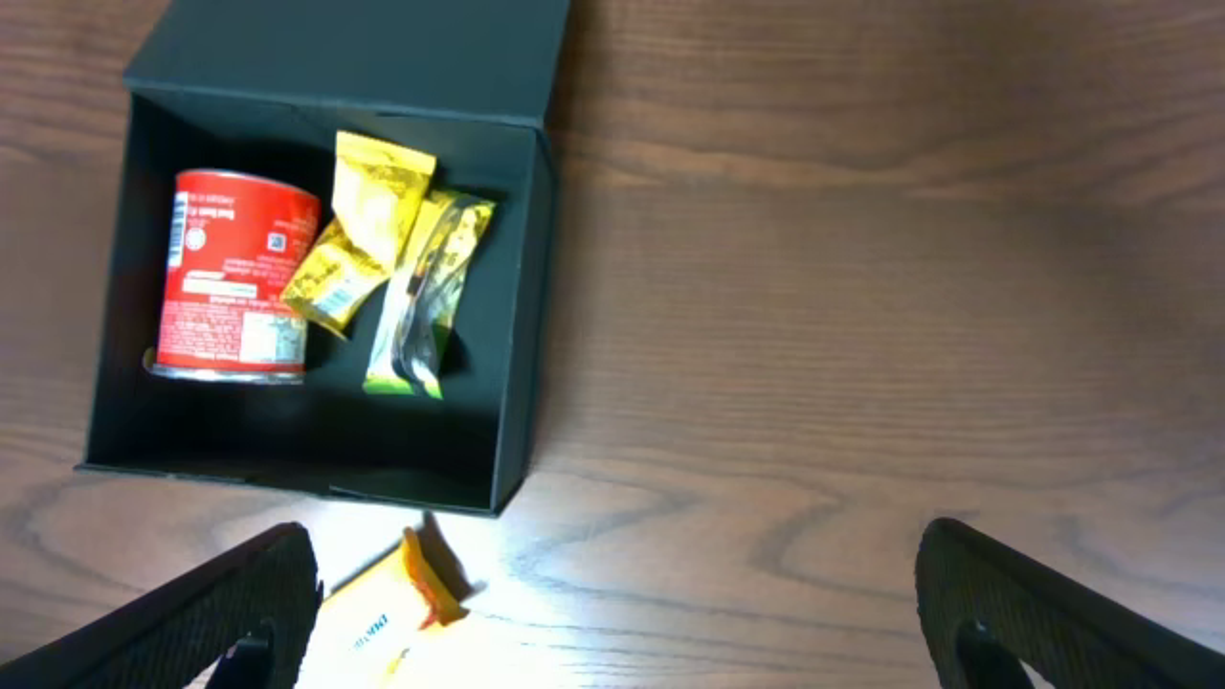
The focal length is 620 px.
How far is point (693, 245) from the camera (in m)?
0.36
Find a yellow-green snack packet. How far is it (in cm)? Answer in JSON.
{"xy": [385, 171], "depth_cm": 32.1}
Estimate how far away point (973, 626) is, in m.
0.08
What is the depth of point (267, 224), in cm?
30.3
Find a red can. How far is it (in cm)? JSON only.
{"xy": [244, 222], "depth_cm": 29.8}
